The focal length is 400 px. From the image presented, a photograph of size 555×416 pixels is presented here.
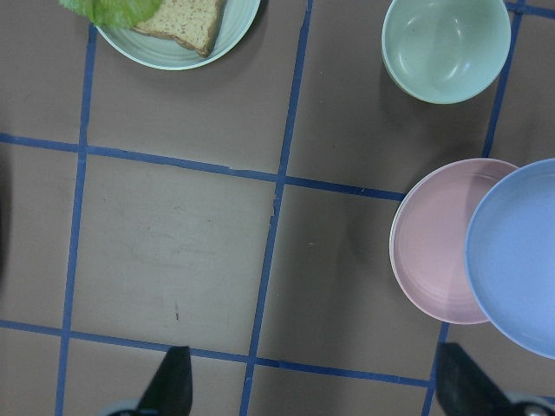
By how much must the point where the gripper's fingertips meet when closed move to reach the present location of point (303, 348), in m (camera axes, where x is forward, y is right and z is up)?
(0.363, 0.018, -0.126)

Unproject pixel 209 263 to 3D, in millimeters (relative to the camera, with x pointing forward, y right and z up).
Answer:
(506, -91, -71)

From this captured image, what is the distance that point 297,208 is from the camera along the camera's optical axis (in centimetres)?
49.7

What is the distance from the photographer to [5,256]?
1.649 feet

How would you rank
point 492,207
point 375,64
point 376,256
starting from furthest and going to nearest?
1. point 376,256
2. point 375,64
3. point 492,207

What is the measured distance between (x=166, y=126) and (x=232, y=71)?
103mm

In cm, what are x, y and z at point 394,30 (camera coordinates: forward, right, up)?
(45.7, 12.9, 20.1)

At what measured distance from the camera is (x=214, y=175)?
49.0cm

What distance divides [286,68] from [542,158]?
33.2cm

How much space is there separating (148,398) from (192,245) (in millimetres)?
397

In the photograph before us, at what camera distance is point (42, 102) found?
47.7cm

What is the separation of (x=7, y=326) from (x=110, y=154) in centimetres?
26.4

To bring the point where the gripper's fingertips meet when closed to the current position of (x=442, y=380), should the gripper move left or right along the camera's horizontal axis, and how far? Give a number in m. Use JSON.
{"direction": "right", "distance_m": 0.045}

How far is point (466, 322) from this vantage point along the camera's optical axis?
0.49 meters

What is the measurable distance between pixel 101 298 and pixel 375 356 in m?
0.36

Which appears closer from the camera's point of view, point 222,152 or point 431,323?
point 222,152

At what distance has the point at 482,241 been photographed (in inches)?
17.66

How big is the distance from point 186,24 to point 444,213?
374 mm

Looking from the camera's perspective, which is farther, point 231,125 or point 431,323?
point 431,323

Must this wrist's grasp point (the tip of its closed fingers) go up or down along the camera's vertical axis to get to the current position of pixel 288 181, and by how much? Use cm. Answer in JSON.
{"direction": "up", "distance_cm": 9.0}

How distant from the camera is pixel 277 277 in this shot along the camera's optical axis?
509mm

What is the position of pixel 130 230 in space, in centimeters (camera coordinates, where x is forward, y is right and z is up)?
(49.9, -18.8, -3.0)

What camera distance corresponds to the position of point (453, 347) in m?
0.14

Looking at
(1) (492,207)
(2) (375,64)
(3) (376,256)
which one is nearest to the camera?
(1) (492,207)

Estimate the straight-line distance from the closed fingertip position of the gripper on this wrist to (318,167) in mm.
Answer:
348

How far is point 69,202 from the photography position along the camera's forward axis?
494mm

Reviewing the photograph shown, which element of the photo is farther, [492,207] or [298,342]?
[298,342]
